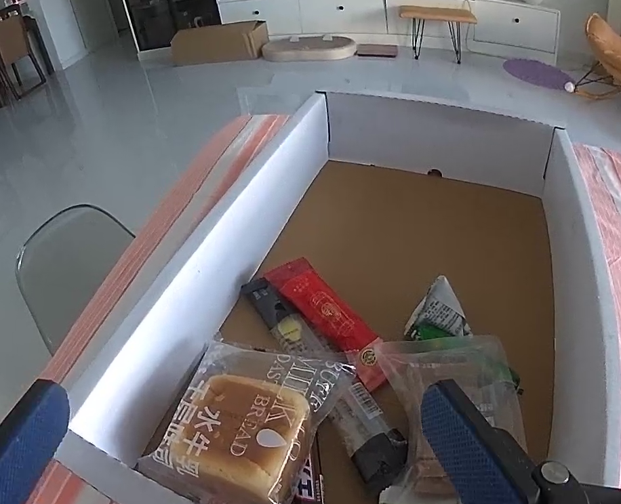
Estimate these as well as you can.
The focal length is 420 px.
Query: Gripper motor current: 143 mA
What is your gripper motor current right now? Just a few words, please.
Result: It's 143 mA.
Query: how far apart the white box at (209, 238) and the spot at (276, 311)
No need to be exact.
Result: 0.09 metres
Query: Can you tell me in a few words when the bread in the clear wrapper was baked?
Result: Can't tell from the photo.
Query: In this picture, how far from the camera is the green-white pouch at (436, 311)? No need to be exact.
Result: 0.33 metres
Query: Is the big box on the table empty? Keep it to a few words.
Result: No, it holds several packages.
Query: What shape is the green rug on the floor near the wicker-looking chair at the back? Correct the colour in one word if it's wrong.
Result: Purple
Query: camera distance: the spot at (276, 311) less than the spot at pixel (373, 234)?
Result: Yep
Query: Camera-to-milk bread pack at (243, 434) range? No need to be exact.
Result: 0.23 metres
